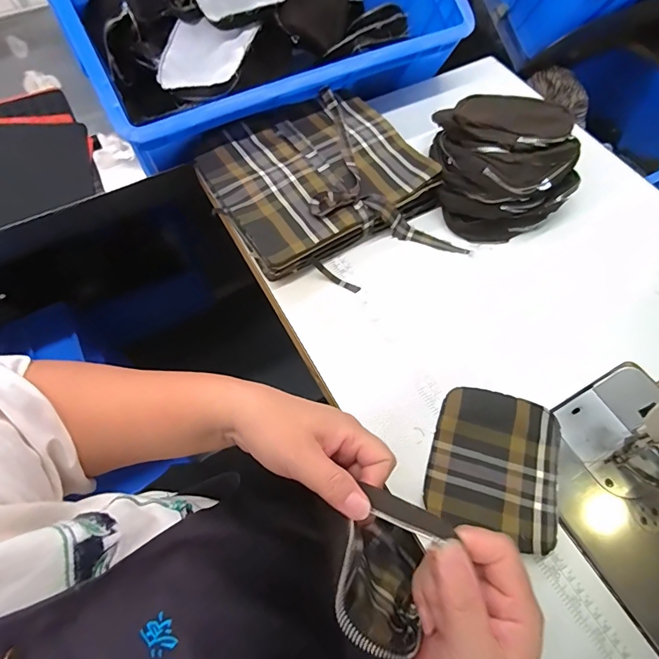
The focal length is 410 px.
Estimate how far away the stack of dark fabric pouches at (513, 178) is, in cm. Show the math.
Edges: (428, 153), (580, 152)
True span ~ 19.1 cm
Span in the image = sqrt((580 - 428)**2 + (153 - 152)**2) = 152 px
Distance from the camera = focal length * true span / span in the image = 410 * 19.1 / 152 = 51.5 cm
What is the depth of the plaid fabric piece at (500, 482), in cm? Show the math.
Edges: (522, 398), (522, 553)
True span ~ 14.7 cm
Span in the image = 553 - 398 = 155 px
Distance from the camera = focal length * true span / span in the image = 410 * 14.7 / 155 = 38.9 cm
